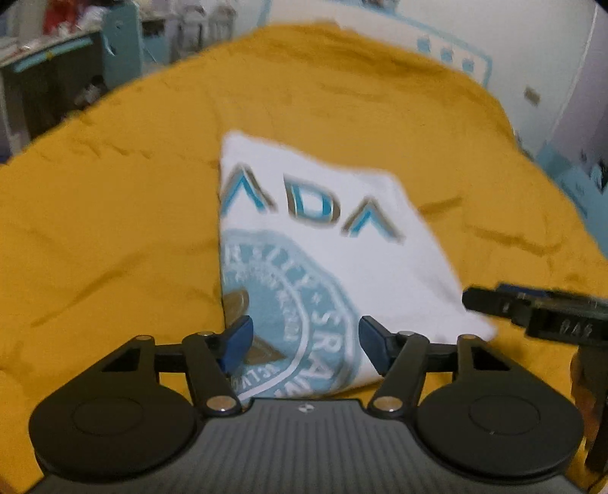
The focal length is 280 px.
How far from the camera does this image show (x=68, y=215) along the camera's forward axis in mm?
269

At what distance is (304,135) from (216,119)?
17.6 cm

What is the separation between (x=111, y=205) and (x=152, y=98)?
1.232ft

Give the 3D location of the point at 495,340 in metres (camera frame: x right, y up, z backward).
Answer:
(0.214, -0.099, -0.255)

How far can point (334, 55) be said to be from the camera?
1216 millimetres

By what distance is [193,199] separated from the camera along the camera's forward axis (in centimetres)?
33.7

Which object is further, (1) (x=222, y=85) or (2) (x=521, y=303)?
(1) (x=222, y=85)

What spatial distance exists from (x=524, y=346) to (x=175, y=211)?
0.459 m

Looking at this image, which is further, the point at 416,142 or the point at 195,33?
the point at 195,33

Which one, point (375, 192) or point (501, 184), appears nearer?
point (375, 192)

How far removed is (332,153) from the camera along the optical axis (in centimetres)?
49.1

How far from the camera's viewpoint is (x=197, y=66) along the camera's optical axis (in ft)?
2.466

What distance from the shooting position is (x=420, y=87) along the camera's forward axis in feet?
4.195

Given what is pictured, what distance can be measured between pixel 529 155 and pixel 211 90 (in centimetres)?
215.1

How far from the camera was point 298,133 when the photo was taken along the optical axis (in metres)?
0.516

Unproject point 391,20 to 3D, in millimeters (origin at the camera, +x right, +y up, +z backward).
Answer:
(580, 1537, -1352)

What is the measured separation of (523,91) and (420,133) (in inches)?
67.02

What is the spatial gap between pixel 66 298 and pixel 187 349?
0.222 metres

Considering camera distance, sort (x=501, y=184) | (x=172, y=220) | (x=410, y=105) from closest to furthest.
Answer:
(x=172, y=220), (x=501, y=184), (x=410, y=105)

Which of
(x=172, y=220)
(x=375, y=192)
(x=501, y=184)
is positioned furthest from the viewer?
(x=501, y=184)

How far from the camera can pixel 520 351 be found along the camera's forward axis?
247 mm

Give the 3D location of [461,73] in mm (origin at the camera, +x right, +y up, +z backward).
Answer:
(1059, 1202, -1421)

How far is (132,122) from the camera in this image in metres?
0.429
